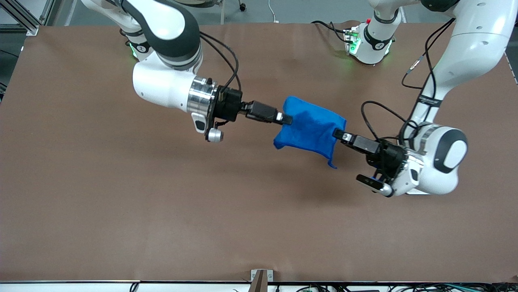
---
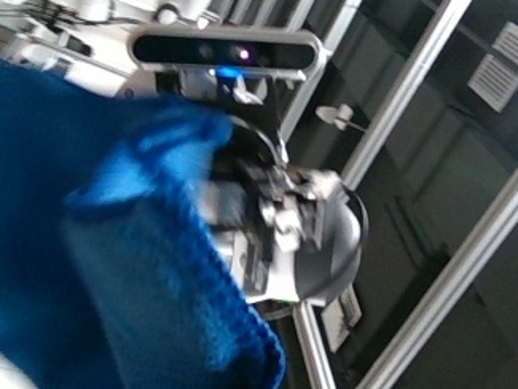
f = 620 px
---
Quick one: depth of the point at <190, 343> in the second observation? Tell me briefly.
207 millimetres from the camera.
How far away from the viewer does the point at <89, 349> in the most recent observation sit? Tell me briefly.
Around 231 millimetres.
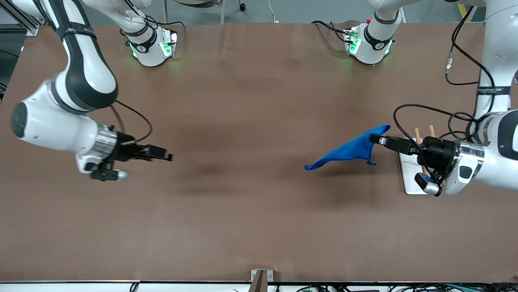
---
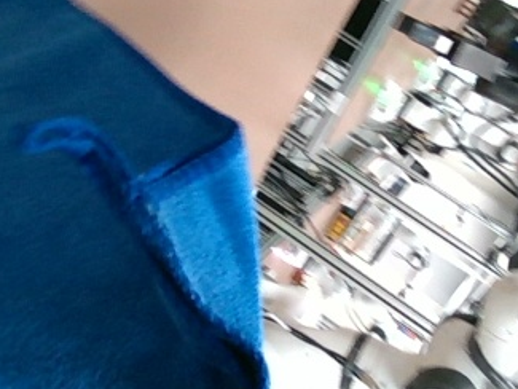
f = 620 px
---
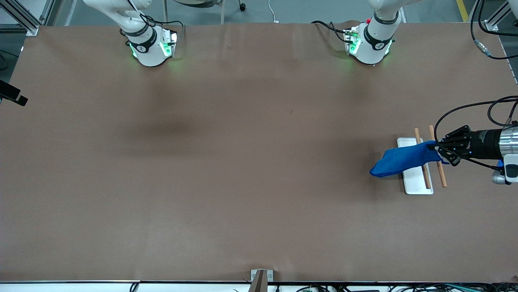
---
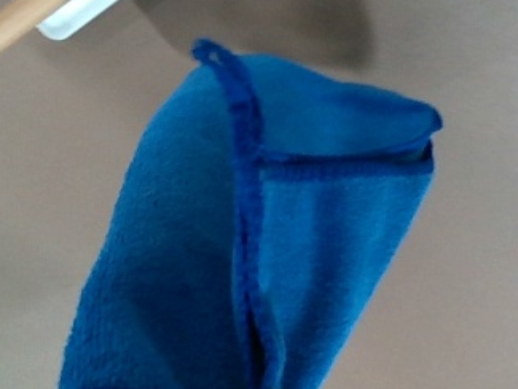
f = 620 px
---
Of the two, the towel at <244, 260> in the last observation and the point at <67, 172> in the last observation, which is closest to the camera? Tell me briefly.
The towel at <244, 260> in the last observation, I think.
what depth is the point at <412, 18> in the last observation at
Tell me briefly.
Roughly 388 millimetres.
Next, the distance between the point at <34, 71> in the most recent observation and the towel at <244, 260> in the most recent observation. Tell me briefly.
Best guess: 291 millimetres.
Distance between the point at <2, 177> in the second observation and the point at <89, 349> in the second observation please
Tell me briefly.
Somewhere around 71 millimetres.
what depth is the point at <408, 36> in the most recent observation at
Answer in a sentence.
The depth is 395 millimetres.
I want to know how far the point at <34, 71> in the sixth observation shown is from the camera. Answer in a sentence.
The camera is 431 millimetres from the point at <34, 71> in the sixth observation shown.
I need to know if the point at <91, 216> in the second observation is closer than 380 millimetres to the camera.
Yes
